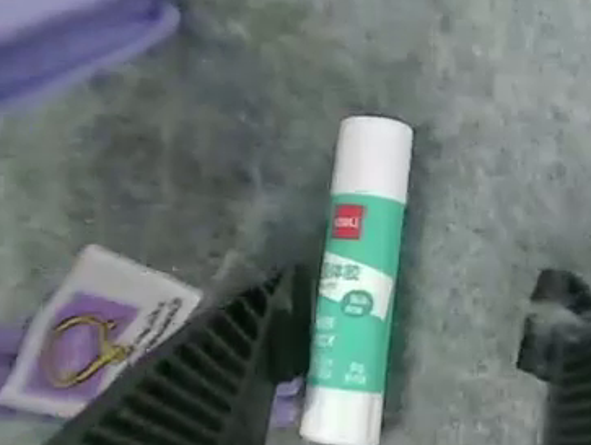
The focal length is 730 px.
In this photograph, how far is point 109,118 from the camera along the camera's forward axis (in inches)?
9.14

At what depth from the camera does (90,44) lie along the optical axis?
199 millimetres

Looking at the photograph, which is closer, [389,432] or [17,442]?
[389,432]

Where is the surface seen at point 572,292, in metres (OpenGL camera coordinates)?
(0.047, -0.012, -0.122)

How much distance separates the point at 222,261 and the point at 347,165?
4.8 centimetres

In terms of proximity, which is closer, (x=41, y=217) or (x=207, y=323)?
(x=207, y=323)

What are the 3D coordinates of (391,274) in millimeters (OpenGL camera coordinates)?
(24, -13, -184)

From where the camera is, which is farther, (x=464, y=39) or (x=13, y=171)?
(x=13, y=171)

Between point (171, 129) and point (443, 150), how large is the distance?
8.3 centimetres

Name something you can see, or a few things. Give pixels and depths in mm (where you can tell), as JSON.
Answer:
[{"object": "white tag", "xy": [96, 338]}, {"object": "glue stick", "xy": [358, 282], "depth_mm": 181}]

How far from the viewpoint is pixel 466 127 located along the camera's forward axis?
0.650ft

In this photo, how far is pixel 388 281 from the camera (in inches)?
7.22

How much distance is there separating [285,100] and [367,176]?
0.044 m

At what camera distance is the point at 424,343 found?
0.191 m

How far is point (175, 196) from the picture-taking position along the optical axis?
0.220 meters

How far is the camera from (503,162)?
7.61 inches

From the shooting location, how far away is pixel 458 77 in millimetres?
202

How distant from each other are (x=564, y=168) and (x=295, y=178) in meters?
0.074
